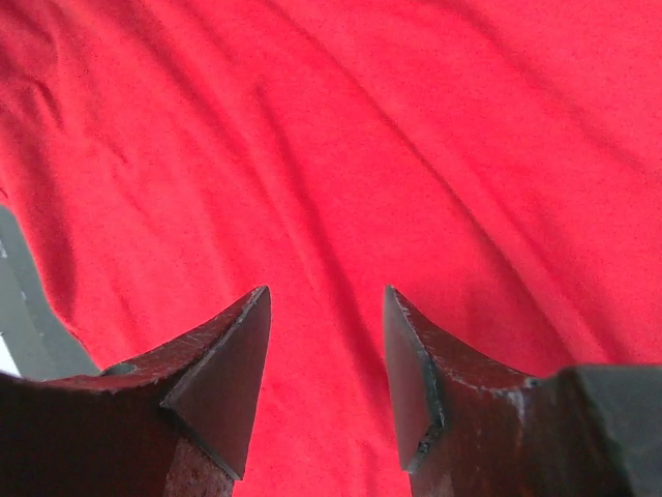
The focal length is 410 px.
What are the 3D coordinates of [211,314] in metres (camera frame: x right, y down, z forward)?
(-0.082, 0.044, 0.261)

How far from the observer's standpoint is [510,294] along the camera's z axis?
190 millimetres

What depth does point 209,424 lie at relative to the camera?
0.083 metres

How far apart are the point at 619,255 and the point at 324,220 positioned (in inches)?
5.35

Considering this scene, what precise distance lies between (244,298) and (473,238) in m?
0.111

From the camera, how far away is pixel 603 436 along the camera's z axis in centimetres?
3.1

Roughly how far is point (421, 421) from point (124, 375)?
5.5 centimetres

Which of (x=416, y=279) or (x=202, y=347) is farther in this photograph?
(x=416, y=279)

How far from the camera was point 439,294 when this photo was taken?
0.203 meters

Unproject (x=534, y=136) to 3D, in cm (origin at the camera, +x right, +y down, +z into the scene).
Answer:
(8.2, -4.7, 17.1)

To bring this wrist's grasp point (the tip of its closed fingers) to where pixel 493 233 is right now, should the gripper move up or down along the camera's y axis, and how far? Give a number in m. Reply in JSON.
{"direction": "up", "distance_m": 0.024}

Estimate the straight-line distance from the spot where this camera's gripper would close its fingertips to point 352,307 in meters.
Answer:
0.073

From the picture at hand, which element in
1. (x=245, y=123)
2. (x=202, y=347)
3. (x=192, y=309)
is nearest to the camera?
(x=202, y=347)

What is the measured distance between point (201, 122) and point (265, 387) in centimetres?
16.6

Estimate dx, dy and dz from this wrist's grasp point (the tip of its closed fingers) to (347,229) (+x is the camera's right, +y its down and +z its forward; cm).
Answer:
(0.9, -2.7, 6.3)

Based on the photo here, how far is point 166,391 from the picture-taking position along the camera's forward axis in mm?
63

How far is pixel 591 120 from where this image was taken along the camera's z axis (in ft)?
0.534

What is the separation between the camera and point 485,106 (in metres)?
0.174

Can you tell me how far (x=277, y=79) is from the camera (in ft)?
0.672

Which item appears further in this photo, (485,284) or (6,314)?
(6,314)

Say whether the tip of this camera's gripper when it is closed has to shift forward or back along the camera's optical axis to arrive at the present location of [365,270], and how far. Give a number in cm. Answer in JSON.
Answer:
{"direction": "forward", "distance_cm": 6.5}

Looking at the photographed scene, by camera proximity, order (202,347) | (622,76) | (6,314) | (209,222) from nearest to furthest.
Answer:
(202,347) → (622,76) → (209,222) → (6,314)

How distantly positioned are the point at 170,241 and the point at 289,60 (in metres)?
0.135

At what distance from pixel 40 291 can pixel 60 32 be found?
18.9 cm

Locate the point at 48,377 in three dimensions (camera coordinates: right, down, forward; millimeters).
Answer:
(-245, 110, 339)

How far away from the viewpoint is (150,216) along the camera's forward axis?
0.260 meters

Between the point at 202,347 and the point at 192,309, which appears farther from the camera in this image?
the point at 192,309
